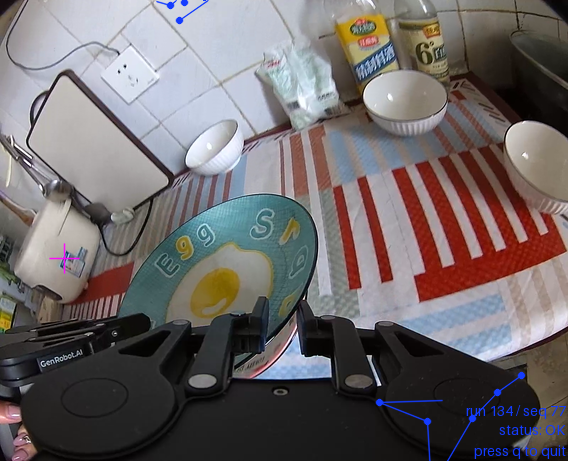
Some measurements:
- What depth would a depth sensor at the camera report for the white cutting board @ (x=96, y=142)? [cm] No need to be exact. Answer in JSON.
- {"result_cm": 43}
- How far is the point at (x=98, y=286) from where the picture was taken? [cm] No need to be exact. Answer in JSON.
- {"result_cm": 54}
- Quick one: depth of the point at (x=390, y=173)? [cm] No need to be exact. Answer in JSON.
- {"result_cm": 31}
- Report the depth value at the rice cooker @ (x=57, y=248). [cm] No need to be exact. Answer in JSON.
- {"result_cm": 48}
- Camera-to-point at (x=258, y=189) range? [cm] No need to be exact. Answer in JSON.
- {"result_cm": 40}
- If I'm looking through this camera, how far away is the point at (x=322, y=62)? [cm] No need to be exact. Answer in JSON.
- {"result_cm": 34}
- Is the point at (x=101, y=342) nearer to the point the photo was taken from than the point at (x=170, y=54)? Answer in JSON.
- {"result": true}
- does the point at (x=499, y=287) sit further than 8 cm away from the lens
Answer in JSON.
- {"result": true}
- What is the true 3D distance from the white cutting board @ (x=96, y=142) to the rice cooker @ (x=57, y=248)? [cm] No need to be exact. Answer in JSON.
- {"result_cm": 28}
